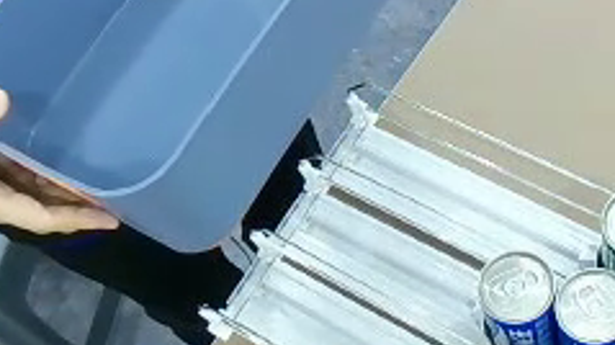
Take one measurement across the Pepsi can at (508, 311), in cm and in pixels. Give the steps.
Actual span ≈ 4.5 cm
Edge pixels: (482, 313), (552, 310)
Span in pixels = √((552 - 482)² + (313 - 310)²) = 70 px
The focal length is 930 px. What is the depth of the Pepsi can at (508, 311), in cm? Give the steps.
Depth = focal length × actual span / span in pixels = 930 × 4.5 / 70 = 59.8 cm
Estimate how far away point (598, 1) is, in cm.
83.9
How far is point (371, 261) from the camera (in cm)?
77.6
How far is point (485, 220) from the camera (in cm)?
77.3
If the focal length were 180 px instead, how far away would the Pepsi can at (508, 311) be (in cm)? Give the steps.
Depth = focal length × actual span / span in pixels = 180 × 4.5 / 70 = 11.6 cm
